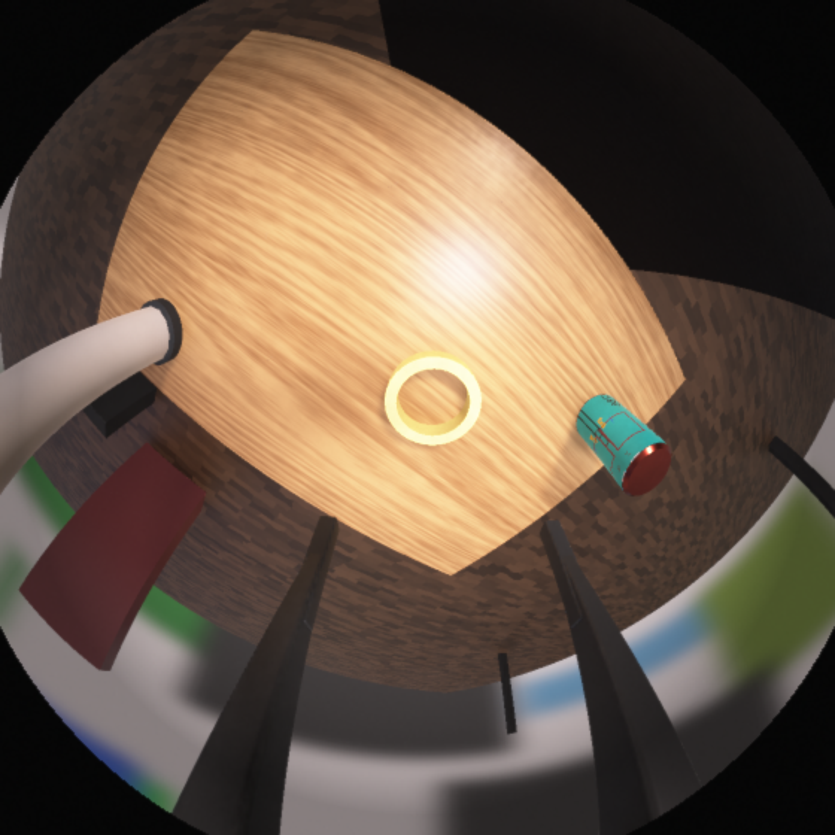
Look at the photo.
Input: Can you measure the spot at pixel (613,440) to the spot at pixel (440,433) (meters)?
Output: 0.187 metres
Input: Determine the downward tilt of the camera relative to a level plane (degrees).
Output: 62°
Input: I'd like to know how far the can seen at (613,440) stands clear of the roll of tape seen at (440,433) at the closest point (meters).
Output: 0.133 metres
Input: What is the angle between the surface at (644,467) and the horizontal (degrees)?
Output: 1°
